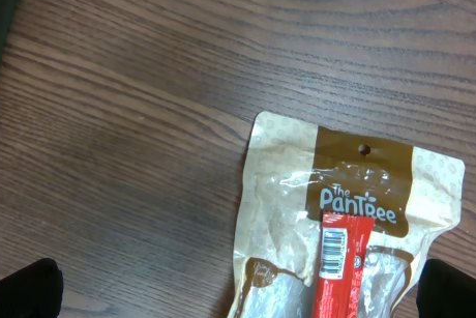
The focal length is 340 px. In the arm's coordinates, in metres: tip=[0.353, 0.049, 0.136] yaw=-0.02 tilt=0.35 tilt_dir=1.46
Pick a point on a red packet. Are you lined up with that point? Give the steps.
Red packet: pixel (345, 229)
Going straight down, the gripper lands at: (226, 184)
Offset right in the picture ≈ 0.074 m
Offset up in the picture ≈ -0.024 m
Picture right, in the arm's axes = (cos(yaw), sin(yaw)) = (cos(-0.02), sin(-0.02)) = (1.000, -0.020)
Picture up, in the arm's axes = (-sin(yaw), cos(yaw)) = (0.020, 1.000)
Move = offset right * picture right + offset up * picture up = 0.074 * (1.000, -0.020) + (-0.024) * (0.020, 1.000) = (0.074, -0.025) m
New position = tip + move = (0.353, 0.049) + (0.074, -0.025) = (0.427, 0.024) m
Distance to move = sqrt(0.074^2 + (-0.025)^2) = 0.078 m
Lined up (within 0.02 m)? 0.078 >= 0.02, so no
